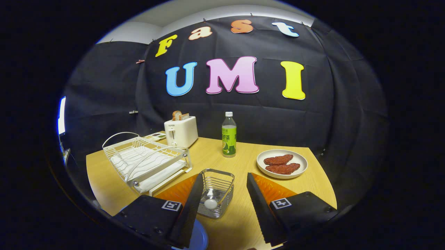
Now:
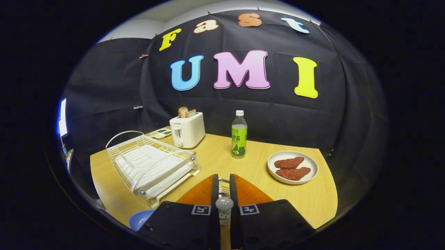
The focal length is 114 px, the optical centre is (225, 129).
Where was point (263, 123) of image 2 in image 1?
[252, 126]
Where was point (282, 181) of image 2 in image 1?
[272, 175]
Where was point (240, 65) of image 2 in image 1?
[230, 71]
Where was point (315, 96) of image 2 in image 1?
[303, 97]
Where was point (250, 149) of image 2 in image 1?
[241, 149]
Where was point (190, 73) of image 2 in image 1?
[184, 79]
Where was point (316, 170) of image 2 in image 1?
[305, 165]
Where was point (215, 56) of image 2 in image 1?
[207, 63]
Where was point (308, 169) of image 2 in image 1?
[298, 165]
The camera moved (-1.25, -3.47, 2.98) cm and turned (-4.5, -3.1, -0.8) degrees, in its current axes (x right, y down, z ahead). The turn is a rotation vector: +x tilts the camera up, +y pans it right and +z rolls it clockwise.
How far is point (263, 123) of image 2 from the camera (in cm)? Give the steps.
Match in image 1: (252, 126)
Lens distortion: small
With the camera's turn undone = (252, 126) rotated by (4.5, 3.1, 0.8) degrees = (259, 117)
Disparity in y = 117 − 123 = -6 px, too small to triangulate
Depth ≈ 63.1 cm
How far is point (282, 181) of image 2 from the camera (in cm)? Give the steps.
Match in image 1: (272, 175)
Lens distortion: too large to triangulate
Depth ≈ 26.6 cm
